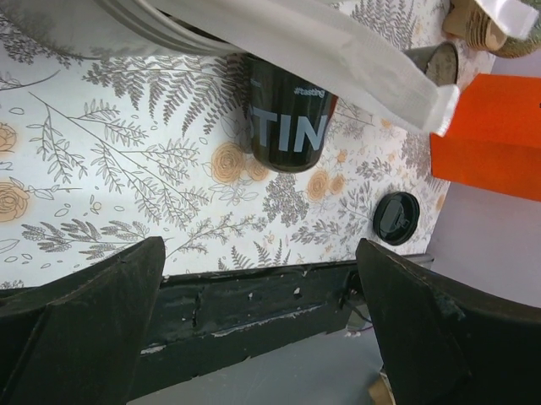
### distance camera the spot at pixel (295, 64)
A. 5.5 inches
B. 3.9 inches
B

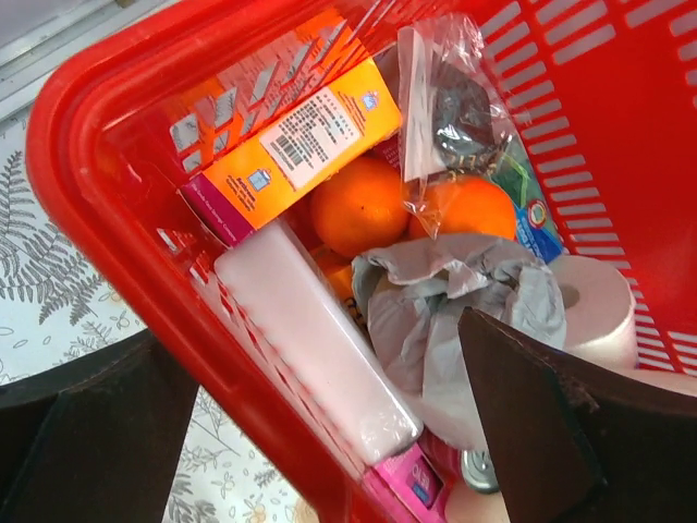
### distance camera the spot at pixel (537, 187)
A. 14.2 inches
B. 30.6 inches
A

